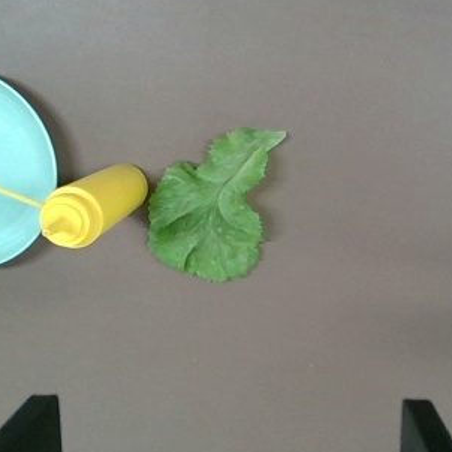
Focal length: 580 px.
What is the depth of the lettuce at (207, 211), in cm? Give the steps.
Actual span ~ 14.2 cm
Opposite edges: (194, 276), (223, 136)
Span in the image = sqrt((223 - 194)**2 + (276 - 136)**2) = 143 px
Depth = focal length * actual span / span in the image = 580 * 14.2 / 143 = 57.6 cm
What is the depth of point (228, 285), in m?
0.581
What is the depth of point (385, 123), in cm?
54.1
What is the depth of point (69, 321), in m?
0.599
